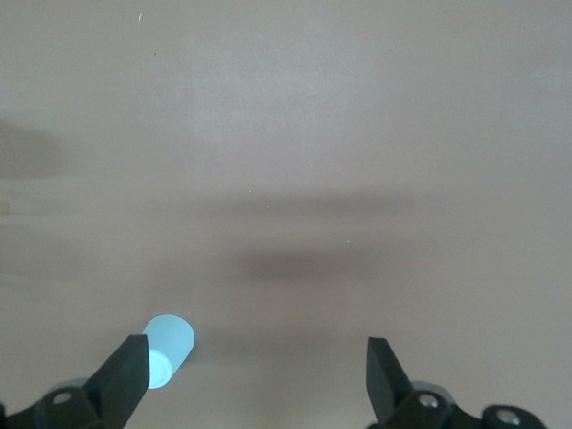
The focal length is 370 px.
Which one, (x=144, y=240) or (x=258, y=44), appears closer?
(x=258, y=44)

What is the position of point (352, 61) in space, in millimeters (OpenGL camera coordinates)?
(85, 198, -475)

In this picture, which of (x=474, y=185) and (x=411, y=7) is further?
(x=474, y=185)

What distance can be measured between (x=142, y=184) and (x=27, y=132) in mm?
166

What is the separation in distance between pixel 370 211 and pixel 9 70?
51.3 centimetres

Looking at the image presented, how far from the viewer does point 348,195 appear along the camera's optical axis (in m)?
0.512

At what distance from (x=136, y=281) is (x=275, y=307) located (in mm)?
205

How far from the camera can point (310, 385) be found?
57.3cm

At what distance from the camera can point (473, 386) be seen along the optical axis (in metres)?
0.574

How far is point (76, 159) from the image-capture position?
0.499 m

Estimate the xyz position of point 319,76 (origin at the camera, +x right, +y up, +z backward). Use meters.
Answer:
(0.044, 0.180, -0.479)

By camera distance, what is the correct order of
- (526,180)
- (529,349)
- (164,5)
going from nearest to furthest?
(164,5)
(526,180)
(529,349)

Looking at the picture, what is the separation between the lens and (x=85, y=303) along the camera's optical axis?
1.781 ft

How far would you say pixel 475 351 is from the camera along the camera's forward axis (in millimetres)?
562

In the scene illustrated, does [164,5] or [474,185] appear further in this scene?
[474,185]

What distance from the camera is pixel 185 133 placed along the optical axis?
49.3 cm

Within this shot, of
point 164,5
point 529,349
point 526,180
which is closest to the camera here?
point 164,5

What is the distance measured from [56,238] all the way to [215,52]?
1.123ft

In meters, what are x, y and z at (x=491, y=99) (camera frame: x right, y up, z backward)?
(0.273, 0.153, -0.486)

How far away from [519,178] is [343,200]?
24.6cm

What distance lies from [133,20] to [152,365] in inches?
17.21

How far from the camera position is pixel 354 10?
463mm

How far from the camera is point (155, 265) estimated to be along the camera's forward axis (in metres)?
0.532
